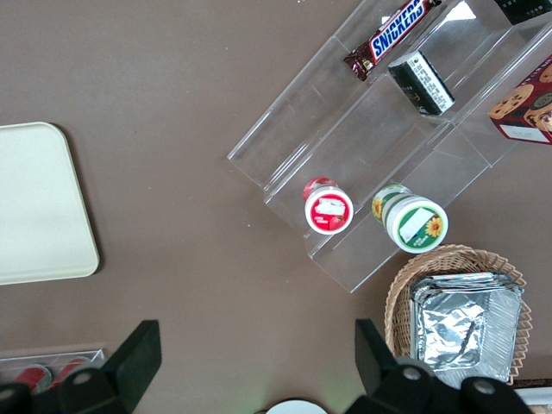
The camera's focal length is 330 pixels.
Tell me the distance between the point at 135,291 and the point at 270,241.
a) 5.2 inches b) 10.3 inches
b
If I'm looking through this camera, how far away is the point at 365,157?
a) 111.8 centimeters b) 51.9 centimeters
b
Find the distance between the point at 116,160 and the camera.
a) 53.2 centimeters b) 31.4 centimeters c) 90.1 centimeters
a
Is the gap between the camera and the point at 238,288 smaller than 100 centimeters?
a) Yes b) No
a
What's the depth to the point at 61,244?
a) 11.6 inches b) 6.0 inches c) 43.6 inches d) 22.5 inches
d
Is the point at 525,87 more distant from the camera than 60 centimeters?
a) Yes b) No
b
